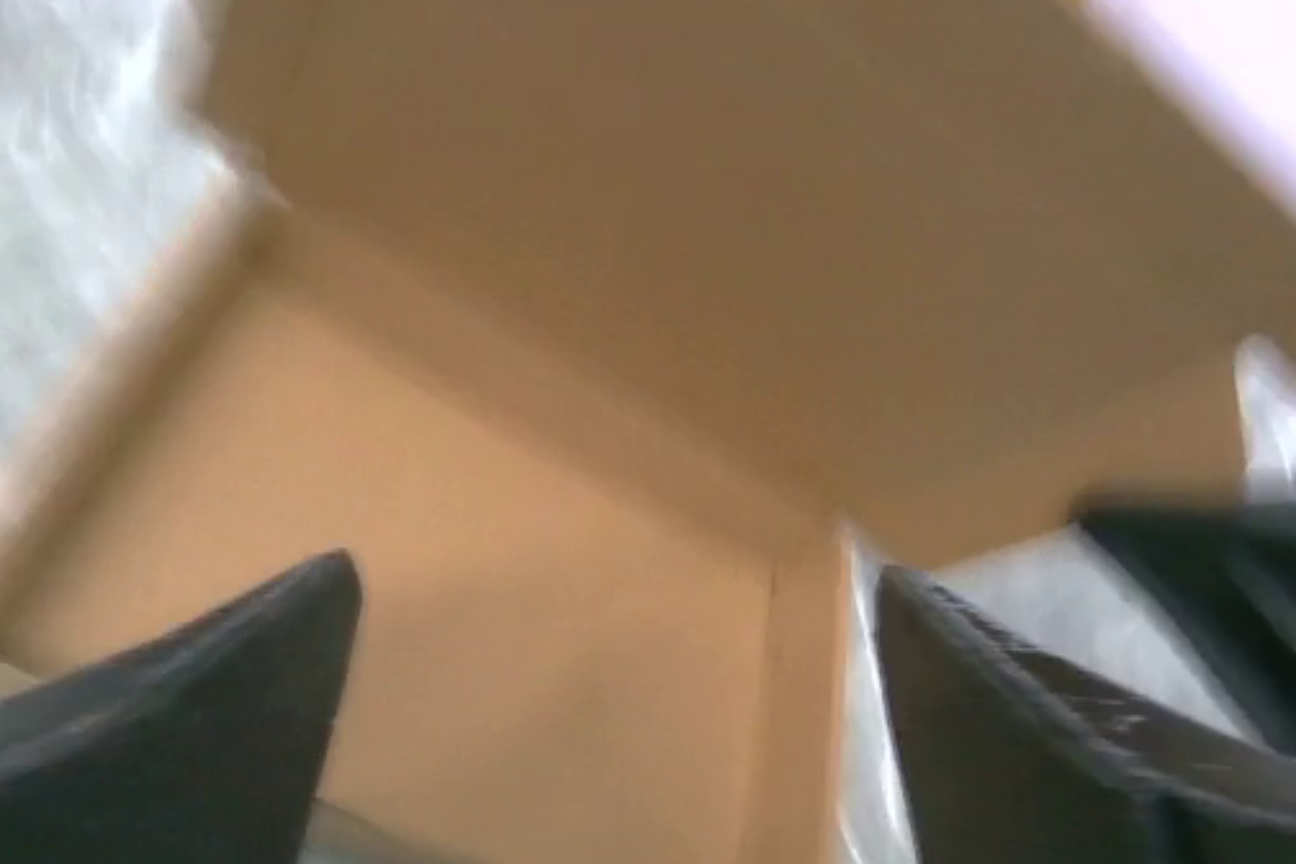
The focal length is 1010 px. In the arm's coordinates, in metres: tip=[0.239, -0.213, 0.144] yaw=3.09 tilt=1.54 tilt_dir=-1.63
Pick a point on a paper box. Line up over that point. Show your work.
Paper box: pixel (531, 693)
Going straight down, the gripper lands at: (412, 822)
Offset right in the image ≈ 0.025 m
Offset up in the image ≈ 0.038 m
Image right, in the arm's axes = (cos(yaw), sin(yaw)) = (cos(3.09), sin(3.09)) = (-0.999, 0.052)
Image up, in the arm's axes = (-sin(yaw), cos(yaw)) = (-0.052, -0.999)
Move = offset right × image right + offset up × image up = 0.025 × (-0.999, 0.052) + 0.038 × (-0.052, -0.999) = (-0.027, -0.037) m
Target = tip + move = (0.239, -0.213) + (-0.027, -0.037) = (0.212, -0.250) m
Length of the move = √((-0.027)² + (-0.037)²) = 0.046 m
Lined up to begin with (within 0.02 m)? 0.046 ≥ 0.02, so no
